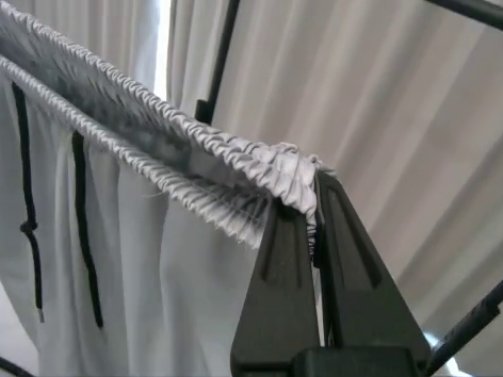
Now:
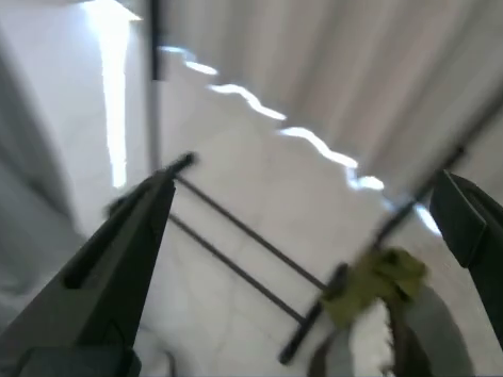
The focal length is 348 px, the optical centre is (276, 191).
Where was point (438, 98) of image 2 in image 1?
[454, 234]
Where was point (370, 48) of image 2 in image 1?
[386, 182]
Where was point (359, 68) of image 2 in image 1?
[375, 199]
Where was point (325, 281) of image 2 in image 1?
out of view
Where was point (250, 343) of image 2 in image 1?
out of view
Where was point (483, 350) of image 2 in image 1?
out of view
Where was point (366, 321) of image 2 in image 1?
out of view
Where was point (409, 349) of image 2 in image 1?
out of view
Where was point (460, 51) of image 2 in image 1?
[474, 193]
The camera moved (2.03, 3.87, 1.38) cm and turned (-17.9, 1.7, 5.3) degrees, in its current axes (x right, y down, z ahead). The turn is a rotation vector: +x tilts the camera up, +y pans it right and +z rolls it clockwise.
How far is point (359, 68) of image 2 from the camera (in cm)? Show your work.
Same point in image 1: (375, 199)
Lens distortion: small
Without the rotation = (375, 199) rotated by (17.9, -1.7, -5.3) degrees = (363, 79)
Shift in y = 79 - 68 = 11 px
Pixels from centre = 79 - 191 = -112 px
Depth = (focal length * move down - pixels from centre * move ahead) / shift = (348 * 3.87 - (-112) * 1.38) / 11 = (1346.76 - (-154.56)) / 11 = 1501.32 / 11 = 136.5 cm
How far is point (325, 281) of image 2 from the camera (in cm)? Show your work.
Same point in image 1: out of view, so can't triangulate
Depth by eye ≈ 122.7 cm
